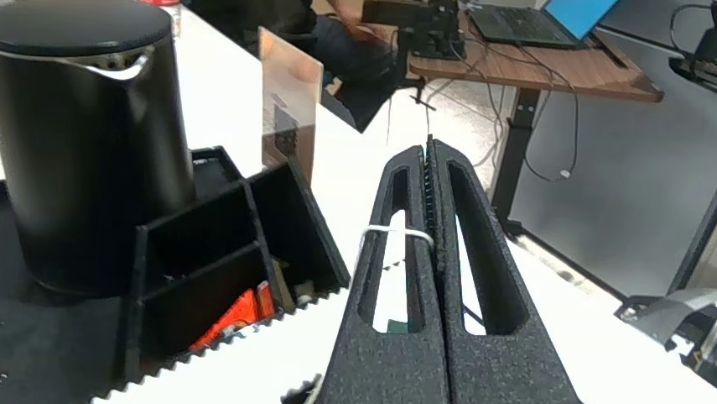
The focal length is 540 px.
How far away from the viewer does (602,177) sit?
4.941 feet

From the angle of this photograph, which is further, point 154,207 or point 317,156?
point 317,156

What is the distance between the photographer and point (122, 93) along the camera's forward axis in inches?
13.11

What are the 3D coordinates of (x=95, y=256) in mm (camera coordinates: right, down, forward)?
(-183, 37, 384)

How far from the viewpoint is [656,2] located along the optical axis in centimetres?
127.9

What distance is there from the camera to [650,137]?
1355mm

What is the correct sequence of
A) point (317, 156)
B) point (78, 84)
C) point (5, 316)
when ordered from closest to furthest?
1. point (78, 84)
2. point (5, 316)
3. point (317, 156)

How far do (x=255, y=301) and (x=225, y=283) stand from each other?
21 millimetres

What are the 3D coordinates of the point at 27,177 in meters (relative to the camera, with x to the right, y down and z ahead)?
(-0.213, -0.016, 0.355)

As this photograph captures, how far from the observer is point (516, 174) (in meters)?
1.389

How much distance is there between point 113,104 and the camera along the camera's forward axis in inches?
13.11

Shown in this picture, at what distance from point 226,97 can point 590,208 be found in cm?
121.8

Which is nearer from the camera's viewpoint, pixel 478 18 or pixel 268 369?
pixel 268 369

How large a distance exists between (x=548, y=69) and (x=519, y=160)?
368 millimetres

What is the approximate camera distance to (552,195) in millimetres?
1676

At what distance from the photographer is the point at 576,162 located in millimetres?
1566

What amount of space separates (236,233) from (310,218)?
8.8 cm
